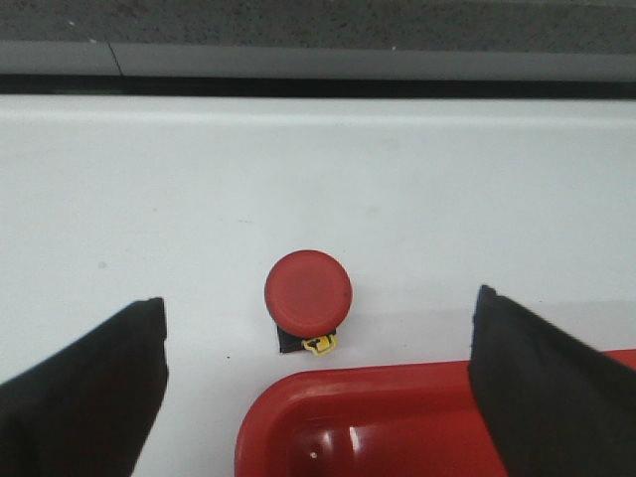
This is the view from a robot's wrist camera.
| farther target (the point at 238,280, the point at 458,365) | point at 238,280 |
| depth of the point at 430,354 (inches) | 10.9 |
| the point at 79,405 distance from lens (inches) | 2.8 |
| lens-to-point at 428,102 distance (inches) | 13.6 |
